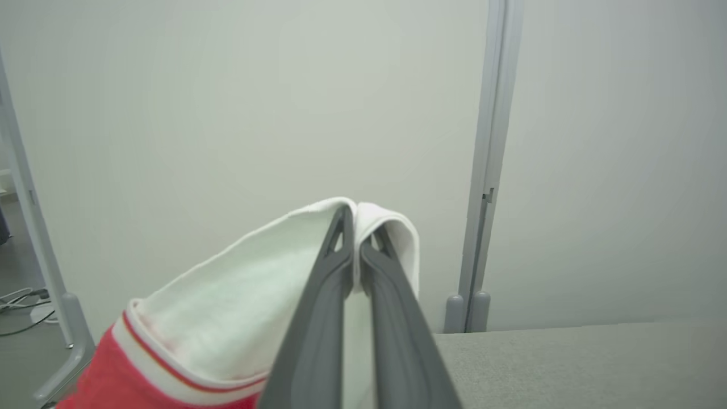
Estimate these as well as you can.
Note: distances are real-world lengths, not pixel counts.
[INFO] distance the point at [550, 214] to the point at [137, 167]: 93 cm
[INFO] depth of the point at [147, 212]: 62 cm
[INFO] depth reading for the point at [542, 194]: 63 cm
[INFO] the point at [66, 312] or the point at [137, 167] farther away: the point at [66, 312]
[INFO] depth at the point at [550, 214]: 65 cm
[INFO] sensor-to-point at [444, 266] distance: 66 cm
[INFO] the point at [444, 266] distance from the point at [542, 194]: 27 cm
